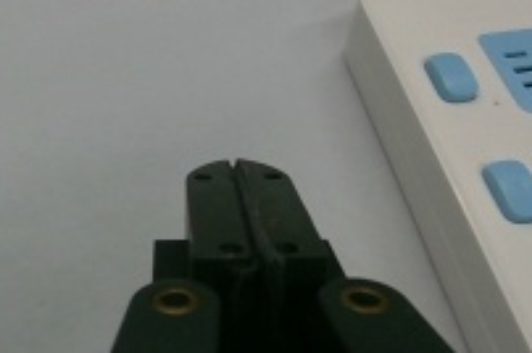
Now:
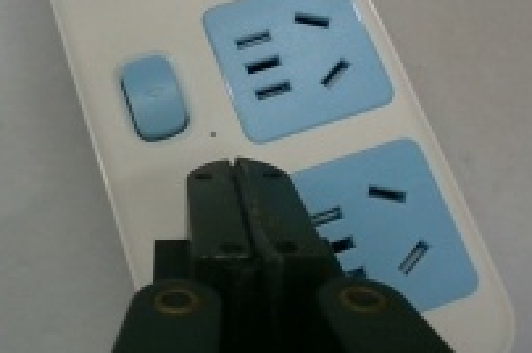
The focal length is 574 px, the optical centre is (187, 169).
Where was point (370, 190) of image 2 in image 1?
out of view
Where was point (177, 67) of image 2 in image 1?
[529, 172]
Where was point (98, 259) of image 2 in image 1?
hidden
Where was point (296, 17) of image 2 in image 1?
out of view
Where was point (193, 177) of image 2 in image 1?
on the gripper
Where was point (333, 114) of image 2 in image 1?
out of view
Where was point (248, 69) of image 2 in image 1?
out of view
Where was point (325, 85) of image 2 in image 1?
out of view
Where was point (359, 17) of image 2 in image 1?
out of view
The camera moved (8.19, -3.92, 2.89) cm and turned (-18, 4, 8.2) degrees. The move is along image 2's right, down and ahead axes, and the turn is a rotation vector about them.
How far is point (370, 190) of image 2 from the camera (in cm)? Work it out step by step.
Match in image 1: out of view, so can't triangulate
Depth by eye ≈ 11.9 cm
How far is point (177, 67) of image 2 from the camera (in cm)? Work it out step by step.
Match in image 1: (529, 172)
Lens distortion: small
With the camera's turn undone = (529, 172) rotated by (18, -4, -8.2) degrees = (480, -59)
Disparity in x = 480 − 177 = 303 px
Pixels from centre = 480 − 187 = 293 px
Depth = (focal length × move right − pixels from centre × move ahead) / disparity = (574 × 8.19 − 293 × 2.89) / 303 = (4701.06 − 846.77) / 303 = 3854.29 / 303 = 12.7 cm
